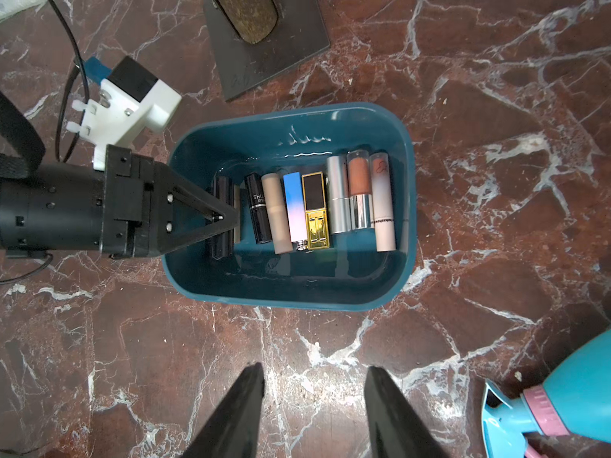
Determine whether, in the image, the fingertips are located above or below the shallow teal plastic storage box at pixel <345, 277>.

below

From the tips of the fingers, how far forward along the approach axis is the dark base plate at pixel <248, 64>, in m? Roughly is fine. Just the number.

0.32

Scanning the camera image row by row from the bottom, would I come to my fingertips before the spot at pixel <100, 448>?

no

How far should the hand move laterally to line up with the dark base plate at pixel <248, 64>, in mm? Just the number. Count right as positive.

-84

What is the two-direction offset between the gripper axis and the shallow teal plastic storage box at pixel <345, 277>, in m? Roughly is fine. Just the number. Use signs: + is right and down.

0.03, 0.08

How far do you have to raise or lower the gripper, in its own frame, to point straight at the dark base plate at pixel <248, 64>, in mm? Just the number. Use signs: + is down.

-117

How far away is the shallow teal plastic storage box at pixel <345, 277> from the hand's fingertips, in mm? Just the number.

181

